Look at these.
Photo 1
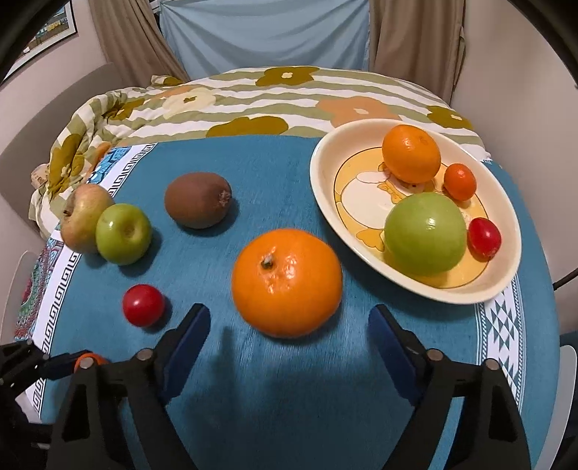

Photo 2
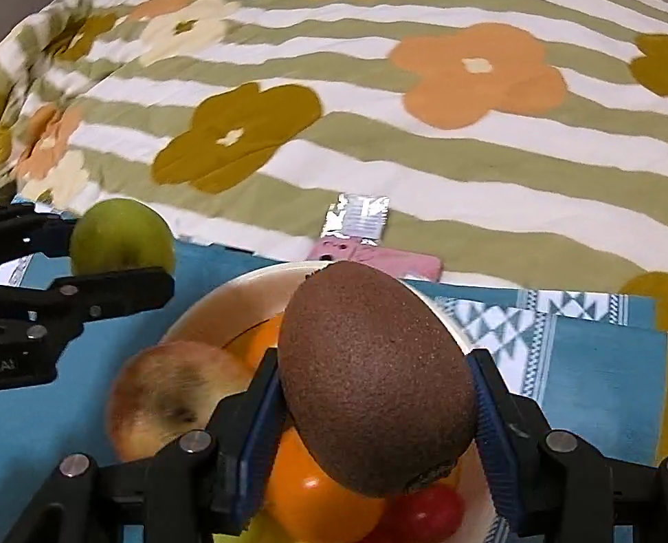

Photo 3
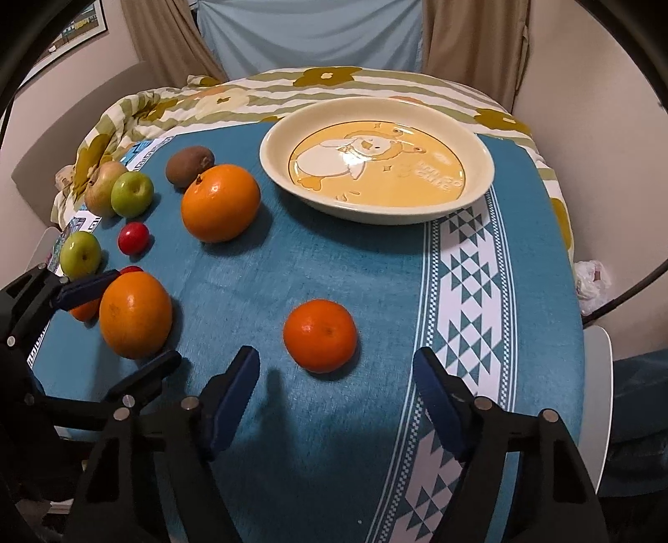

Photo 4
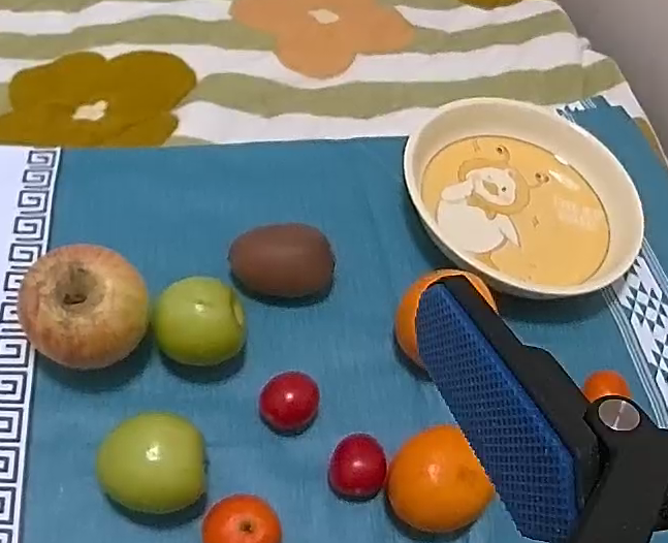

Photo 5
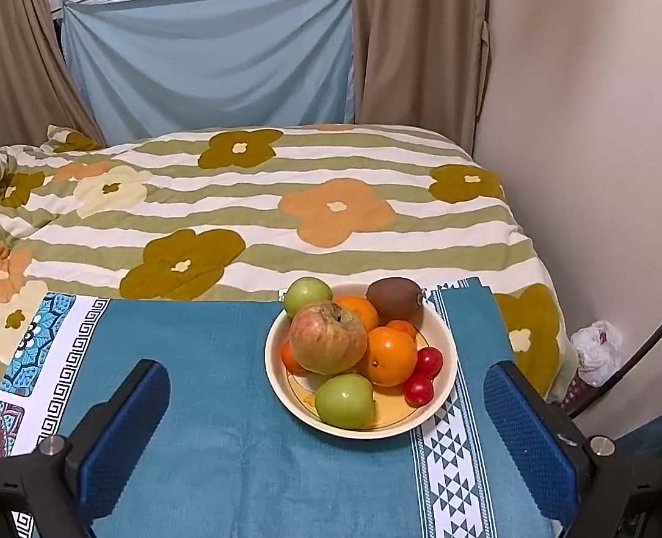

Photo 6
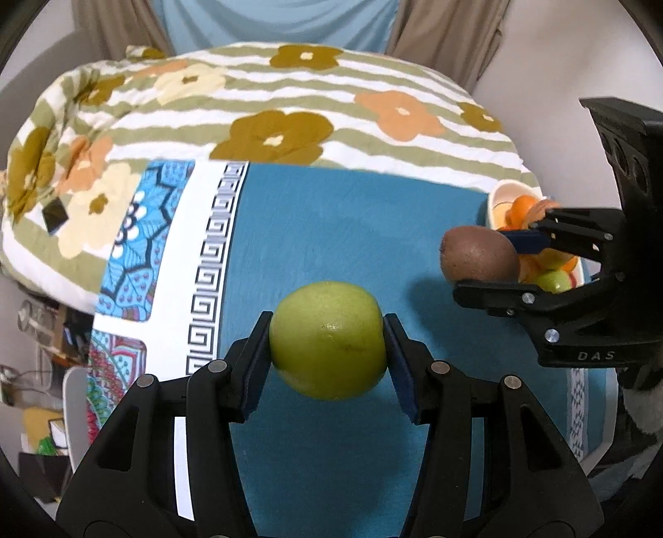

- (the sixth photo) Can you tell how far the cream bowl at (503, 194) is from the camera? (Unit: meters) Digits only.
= 0.272
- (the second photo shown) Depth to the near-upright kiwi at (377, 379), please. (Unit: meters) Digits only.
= 0.092
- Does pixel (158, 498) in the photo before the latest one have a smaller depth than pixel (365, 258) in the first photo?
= no
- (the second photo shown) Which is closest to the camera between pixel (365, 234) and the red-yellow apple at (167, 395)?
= red-yellow apple at (167, 395)
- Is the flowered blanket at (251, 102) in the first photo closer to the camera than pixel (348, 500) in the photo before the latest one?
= no
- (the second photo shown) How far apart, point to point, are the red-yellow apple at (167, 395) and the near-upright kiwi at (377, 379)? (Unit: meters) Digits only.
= 0.099
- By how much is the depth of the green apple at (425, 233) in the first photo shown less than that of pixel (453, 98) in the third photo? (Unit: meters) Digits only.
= 0.581
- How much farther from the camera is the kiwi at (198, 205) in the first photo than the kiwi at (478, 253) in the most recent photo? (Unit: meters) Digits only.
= 0.029
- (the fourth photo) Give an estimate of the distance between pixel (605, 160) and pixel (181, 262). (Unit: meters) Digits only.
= 0.353
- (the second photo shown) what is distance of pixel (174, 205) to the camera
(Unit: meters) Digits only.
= 0.591
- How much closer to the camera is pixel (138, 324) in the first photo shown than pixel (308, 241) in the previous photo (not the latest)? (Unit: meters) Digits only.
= 0.737
